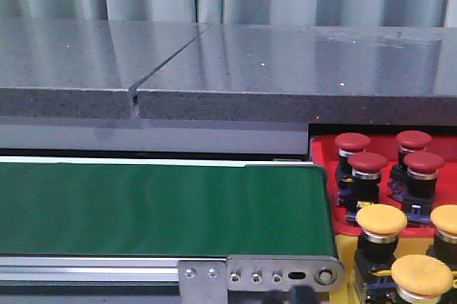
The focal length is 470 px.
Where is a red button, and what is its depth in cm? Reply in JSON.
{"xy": [352, 142], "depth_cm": 49.5}
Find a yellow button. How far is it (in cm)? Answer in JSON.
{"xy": [420, 274], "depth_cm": 29.7}
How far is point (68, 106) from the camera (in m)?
0.603
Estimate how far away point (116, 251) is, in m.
0.325
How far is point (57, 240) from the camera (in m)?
0.337
